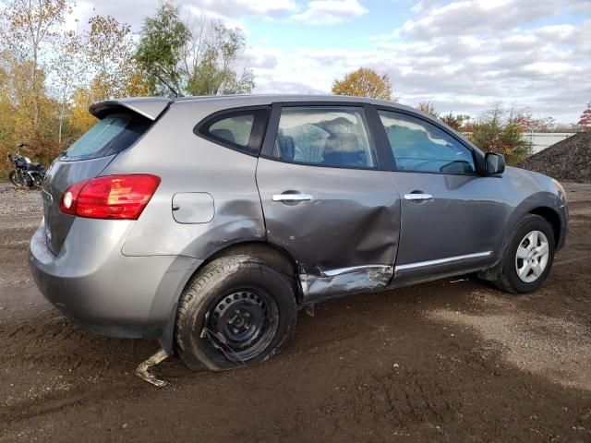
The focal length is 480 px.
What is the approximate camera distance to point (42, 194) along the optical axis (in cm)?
321

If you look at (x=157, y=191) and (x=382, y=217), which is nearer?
(x=157, y=191)

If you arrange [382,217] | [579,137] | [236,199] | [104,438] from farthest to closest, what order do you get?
1. [579,137]
2. [382,217]
3. [236,199]
4. [104,438]

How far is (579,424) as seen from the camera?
2.48 m

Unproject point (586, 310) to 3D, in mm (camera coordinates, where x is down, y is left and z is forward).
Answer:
(765, -2502, 4082)

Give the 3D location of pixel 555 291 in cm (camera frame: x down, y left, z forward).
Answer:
(68, -252, 461)

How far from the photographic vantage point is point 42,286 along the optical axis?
2.86m

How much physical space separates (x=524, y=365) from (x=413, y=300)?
1306mm

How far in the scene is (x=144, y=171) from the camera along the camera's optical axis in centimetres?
265

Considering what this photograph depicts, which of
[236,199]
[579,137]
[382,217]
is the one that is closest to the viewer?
[236,199]

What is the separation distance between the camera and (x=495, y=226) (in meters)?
4.06

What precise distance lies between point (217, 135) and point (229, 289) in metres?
0.95

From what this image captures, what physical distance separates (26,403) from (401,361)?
2257 millimetres

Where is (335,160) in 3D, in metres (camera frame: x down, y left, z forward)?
(-0.43, -0.28, 3.31)

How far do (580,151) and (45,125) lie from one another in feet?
73.3

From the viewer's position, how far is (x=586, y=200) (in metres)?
12.0

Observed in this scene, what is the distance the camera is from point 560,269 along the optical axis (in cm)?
534

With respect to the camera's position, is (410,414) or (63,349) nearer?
(410,414)

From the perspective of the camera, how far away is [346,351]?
3307 millimetres

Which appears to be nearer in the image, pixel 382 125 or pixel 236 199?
pixel 236 199

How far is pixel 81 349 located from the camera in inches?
130

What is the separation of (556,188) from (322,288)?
9.34ft

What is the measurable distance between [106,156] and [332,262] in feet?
5.17
